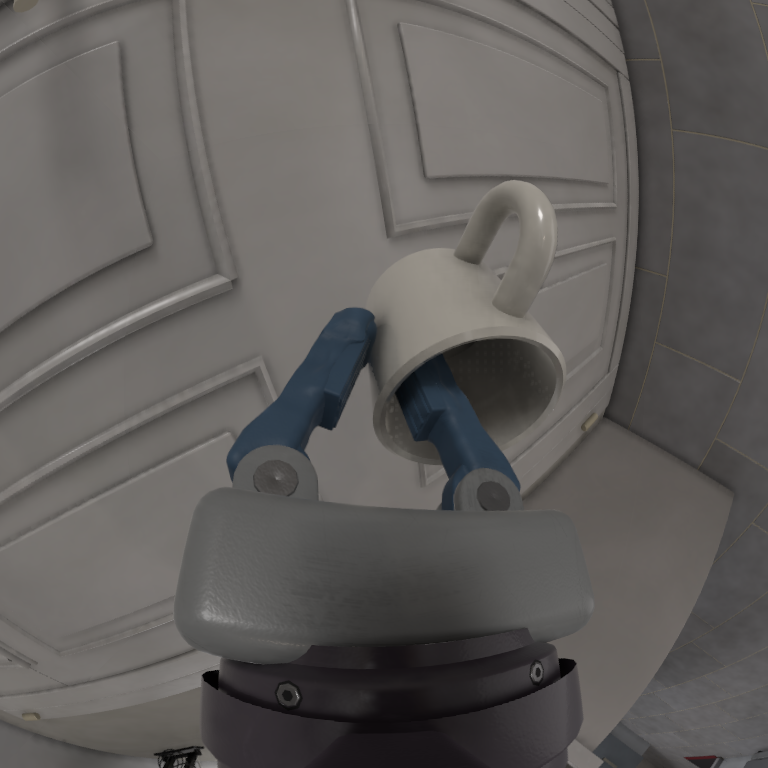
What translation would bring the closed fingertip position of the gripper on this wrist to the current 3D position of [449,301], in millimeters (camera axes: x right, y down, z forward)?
(21, -7, -28)

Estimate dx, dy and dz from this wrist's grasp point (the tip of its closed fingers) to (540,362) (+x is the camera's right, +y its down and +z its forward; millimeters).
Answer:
(59, 10, -10)

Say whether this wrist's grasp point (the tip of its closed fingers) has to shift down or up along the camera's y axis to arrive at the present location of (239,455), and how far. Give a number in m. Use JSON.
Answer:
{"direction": "down", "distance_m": 0.033}

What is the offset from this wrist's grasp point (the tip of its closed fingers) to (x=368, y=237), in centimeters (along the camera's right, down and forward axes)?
(-1.2, -12.1, 17.1)

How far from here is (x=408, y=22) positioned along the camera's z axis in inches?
7.73

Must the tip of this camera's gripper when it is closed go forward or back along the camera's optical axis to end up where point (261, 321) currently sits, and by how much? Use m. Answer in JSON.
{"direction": "forward", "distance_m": 0.149}

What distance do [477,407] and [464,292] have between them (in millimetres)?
62

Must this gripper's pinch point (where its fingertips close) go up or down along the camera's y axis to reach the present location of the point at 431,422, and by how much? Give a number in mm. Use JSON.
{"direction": "down", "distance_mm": 29}

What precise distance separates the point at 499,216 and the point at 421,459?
0.092 m

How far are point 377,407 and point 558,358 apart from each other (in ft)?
0.190

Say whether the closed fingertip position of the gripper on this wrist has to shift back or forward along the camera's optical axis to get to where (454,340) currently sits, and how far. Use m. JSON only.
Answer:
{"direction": "back", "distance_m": 0.038}

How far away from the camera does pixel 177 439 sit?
0.264 m

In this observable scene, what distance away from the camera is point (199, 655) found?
0.377 meters

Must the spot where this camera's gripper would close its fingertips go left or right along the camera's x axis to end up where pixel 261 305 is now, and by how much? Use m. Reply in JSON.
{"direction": "left", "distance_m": 0.103}

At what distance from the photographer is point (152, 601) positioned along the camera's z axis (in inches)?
11.65

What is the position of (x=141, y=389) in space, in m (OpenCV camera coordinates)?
(-0.206, 0.005, 0.229)

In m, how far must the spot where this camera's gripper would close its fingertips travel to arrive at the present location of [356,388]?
0.238

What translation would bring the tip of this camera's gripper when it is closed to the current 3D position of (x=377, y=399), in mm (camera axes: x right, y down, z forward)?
(0, 22, -25)

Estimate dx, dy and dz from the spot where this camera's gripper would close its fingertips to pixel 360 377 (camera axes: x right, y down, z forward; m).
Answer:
(-0.023, 0.011, 0.233)

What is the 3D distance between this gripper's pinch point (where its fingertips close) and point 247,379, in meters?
0.203
